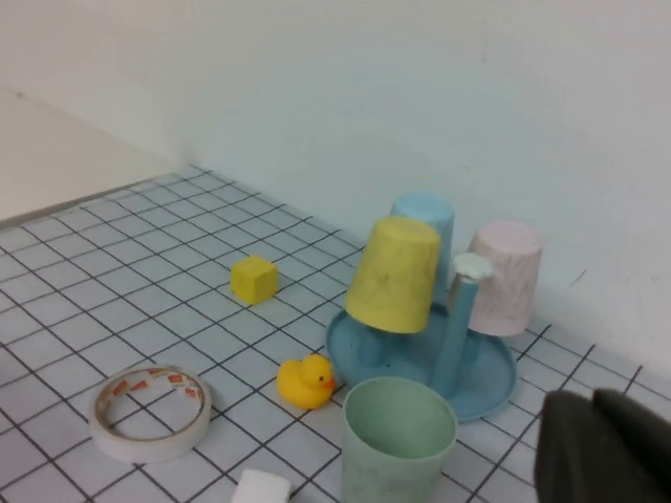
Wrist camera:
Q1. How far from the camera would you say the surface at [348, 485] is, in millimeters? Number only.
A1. 407

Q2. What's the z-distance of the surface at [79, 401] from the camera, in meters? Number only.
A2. 0.479

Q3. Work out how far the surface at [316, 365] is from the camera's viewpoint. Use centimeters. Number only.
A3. 49.5

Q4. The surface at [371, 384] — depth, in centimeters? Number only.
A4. 42.3

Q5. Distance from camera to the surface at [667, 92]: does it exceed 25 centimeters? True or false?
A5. True.

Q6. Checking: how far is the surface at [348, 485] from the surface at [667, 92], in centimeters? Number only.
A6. 39.7

